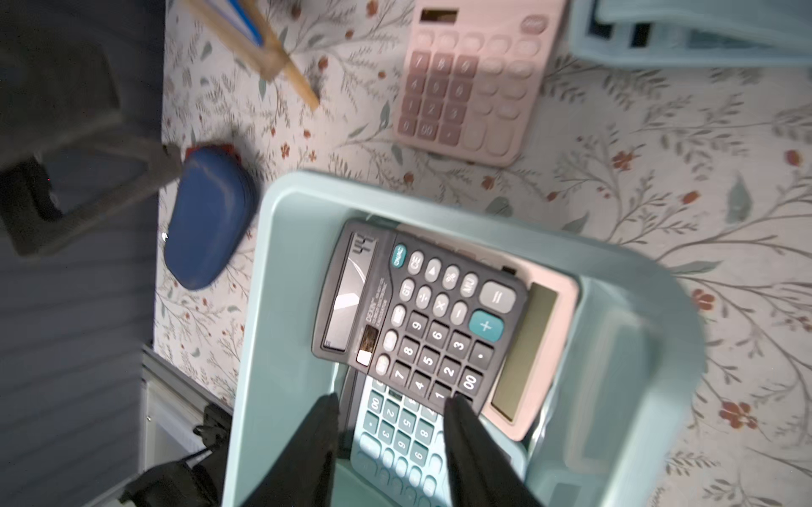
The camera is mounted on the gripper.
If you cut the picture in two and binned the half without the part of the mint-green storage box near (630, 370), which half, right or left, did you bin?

left

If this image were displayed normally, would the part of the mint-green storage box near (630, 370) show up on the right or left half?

right

